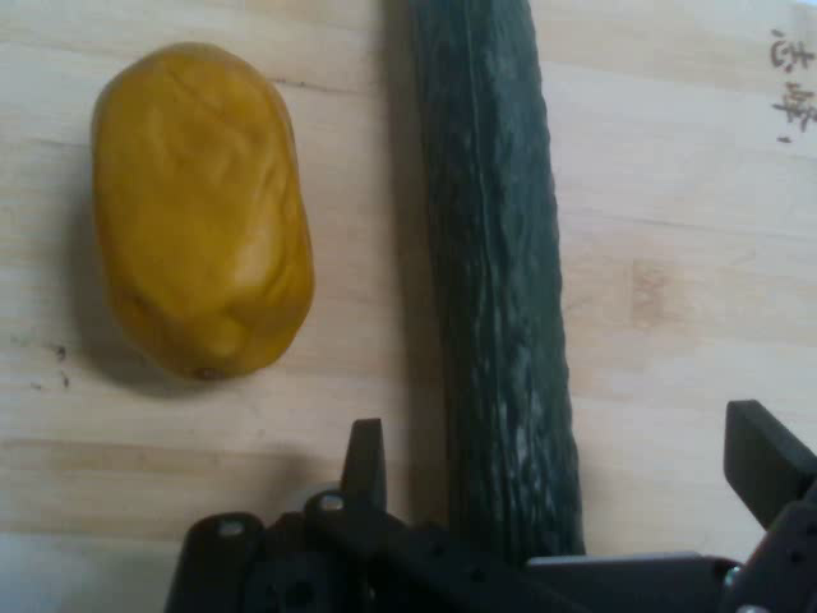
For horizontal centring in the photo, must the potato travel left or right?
Right.

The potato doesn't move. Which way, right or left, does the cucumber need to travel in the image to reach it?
Left.

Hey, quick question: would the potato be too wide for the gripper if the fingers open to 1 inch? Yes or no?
Yes.

